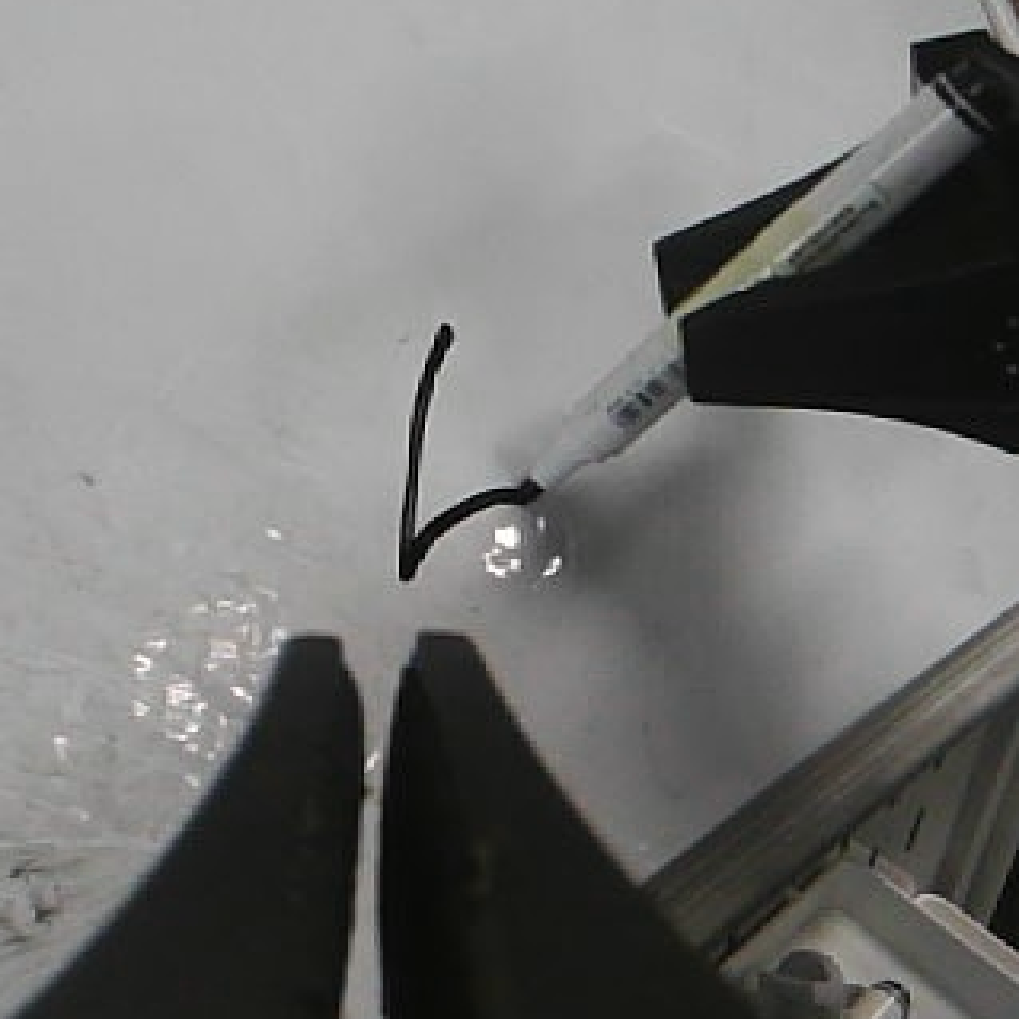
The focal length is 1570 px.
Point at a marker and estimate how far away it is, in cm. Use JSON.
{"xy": [934, 132], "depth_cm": 29.9}
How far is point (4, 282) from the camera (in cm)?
27.2
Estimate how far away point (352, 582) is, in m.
0.311
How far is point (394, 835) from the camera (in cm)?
10.2
